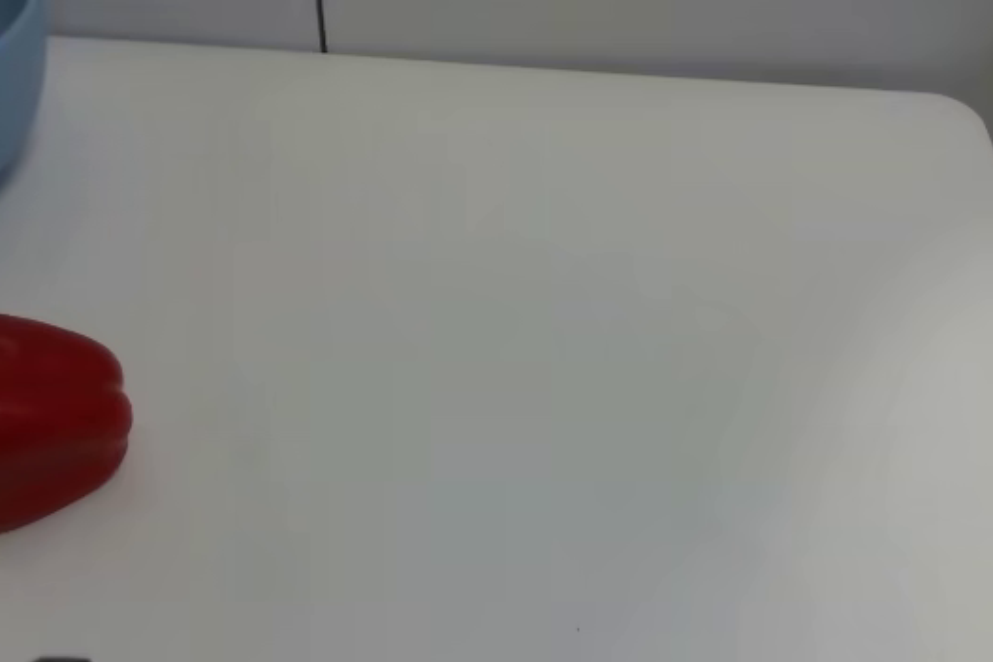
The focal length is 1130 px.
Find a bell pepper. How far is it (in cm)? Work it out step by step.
Location: (38, 405)
Edges: (40, 324), (40, 518)
Size in the image = 518 - 324 = 194 px
Actual size ≈ 7.6 cm
Distance = focal length * actual size / size in the image = 1130 * 7.6 / 194 = 44.3 cm
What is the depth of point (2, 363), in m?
0.423
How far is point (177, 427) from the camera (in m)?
0.489
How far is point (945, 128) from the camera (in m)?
0.675
